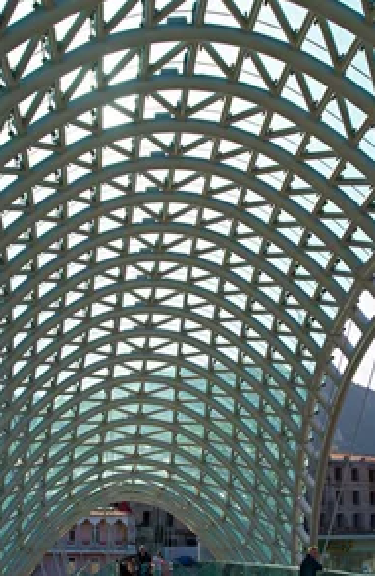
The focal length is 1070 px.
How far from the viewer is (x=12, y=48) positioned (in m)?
25.9

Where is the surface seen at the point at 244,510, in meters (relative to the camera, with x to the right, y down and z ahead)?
(3.79, 14.81, 70.72)

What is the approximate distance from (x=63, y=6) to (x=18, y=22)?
1295 mm

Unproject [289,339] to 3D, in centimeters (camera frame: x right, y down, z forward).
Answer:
(515, 258, 5387)

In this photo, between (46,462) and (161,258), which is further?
(46,462)

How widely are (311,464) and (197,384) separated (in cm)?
1062

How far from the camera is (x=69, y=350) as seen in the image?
57069 millimetres

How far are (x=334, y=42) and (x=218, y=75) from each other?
573cm

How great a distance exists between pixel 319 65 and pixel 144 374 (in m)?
33.7

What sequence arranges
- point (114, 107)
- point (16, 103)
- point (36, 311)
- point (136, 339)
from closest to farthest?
point (16, 103) < point (114, 107) < point (36, 311) < point (136, 339)

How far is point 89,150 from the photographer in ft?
122

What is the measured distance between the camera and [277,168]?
40.7 m

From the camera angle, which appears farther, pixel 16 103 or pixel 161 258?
pixel 161 258

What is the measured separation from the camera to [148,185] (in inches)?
1757

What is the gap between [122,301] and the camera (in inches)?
2169

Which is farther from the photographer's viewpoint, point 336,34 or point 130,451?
point 130,451

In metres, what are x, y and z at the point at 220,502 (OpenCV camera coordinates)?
(2.34, 15.05, 74.57)

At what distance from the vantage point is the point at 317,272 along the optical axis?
4428cm

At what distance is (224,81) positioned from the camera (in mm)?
36677

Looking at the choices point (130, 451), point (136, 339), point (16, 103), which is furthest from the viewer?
point (130, 451)

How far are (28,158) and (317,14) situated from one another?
34.4 feet

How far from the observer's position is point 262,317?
54725mm

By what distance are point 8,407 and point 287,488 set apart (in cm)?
1839
